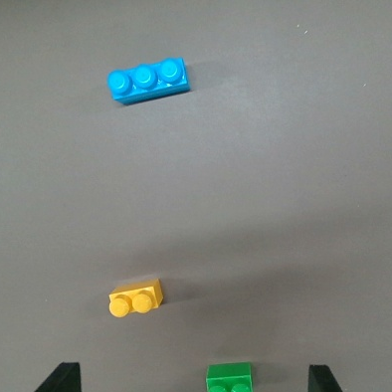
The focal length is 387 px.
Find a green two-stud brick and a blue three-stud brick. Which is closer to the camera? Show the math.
Green two-stud brick: at (230, 383), depth ≈ 53.2 cm
Blue three-stud brick: at (148, 80), depth ≈ 45.9 cm
Compare the depths: 45.9 < 53.2
Closer to the camera: blue three-stud brick
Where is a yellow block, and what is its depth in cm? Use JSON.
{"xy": [136, 300], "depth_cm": 49.9}
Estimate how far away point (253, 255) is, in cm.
54.2
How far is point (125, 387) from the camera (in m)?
0.58
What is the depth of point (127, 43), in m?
0.50
